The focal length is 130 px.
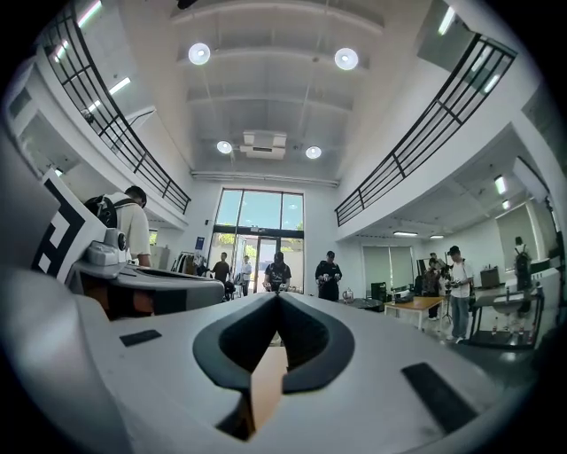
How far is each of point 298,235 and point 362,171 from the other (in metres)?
2.874

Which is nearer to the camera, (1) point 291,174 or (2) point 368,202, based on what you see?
(2) point 368,202

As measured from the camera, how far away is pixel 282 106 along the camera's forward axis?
3.260 m

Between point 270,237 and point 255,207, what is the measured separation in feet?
4.076

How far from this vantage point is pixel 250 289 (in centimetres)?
398.9

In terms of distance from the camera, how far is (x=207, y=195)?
15.282 ft

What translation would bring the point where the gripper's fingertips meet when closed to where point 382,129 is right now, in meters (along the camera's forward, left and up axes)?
(2.243, -2.400, 2.331)

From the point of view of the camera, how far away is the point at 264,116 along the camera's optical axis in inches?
140.07

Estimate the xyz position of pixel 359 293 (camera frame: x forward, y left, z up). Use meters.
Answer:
(3.901, -2.624, -2.340)

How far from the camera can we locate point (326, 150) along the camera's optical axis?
4.523 metres

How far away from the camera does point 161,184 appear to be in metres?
3.023

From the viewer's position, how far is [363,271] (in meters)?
4.143

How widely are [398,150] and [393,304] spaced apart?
307.8 centimetres

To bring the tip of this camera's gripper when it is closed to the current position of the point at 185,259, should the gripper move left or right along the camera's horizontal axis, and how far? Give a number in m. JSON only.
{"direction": "left", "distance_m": 2.900}

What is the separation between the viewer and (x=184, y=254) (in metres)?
3.572

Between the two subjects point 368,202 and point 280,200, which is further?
point 280,200

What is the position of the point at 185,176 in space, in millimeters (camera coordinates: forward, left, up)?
(4234, 3623, 1849)

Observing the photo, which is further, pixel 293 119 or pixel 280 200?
pixel 280 200

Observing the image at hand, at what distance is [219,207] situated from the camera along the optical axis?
4712 mm

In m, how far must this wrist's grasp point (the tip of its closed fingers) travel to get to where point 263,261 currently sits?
4.409

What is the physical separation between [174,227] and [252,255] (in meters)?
2.924

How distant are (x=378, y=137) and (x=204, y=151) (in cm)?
598.5

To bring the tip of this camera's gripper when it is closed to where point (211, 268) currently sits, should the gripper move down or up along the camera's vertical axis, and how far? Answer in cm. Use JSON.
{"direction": "down", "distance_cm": 138.2}

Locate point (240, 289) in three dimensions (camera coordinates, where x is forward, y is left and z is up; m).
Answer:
(3.939, 1.326, -2.054)

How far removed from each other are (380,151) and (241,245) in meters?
4.857
